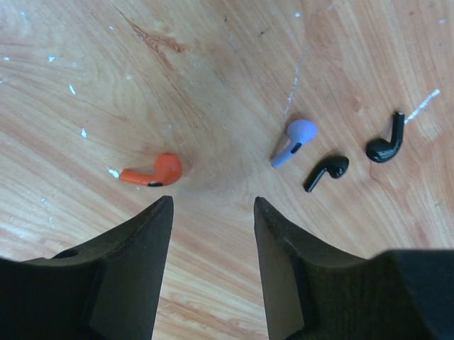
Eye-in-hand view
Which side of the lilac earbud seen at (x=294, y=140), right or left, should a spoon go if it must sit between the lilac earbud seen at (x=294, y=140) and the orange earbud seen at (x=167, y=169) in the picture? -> left
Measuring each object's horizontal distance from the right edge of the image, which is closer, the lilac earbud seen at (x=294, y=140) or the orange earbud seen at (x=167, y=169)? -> the lilac earbud
